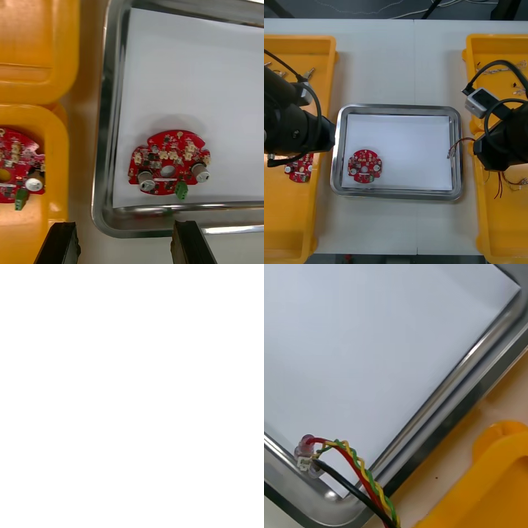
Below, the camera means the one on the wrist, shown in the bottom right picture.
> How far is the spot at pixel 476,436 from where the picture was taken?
24.9 cm
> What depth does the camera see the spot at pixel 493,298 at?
23.1 cm
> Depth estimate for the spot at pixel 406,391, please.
25.0 cm
